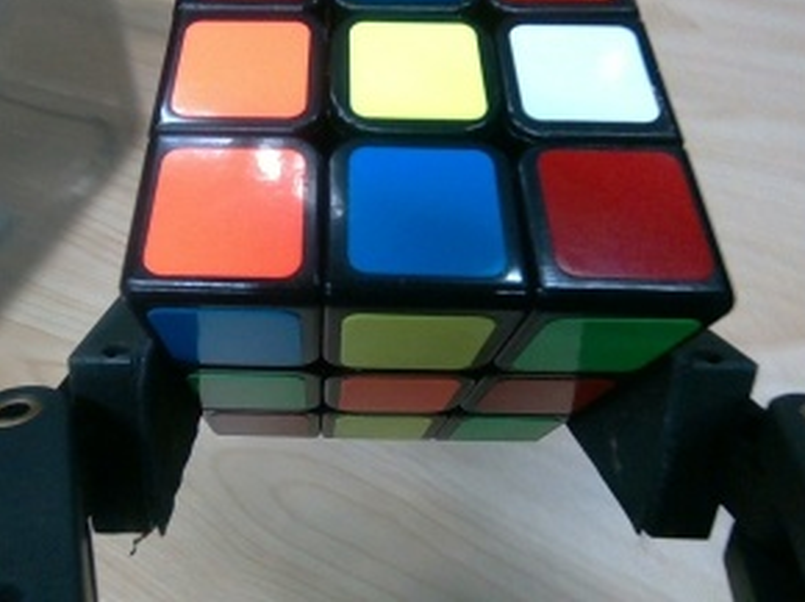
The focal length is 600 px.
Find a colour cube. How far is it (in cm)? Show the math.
Pixel: (423, 262)
Endpoints: (142, 188), (695, 188)
Size in pixels = 695 - 142 = 553 px
Real size ~ 5.9 cm
Distance from the camera = focal length * real size / size in pixels = 600 * 5.9 / 553 = 6.4 cm
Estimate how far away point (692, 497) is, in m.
0.074
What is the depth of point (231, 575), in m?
0.168
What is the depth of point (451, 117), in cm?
6.8
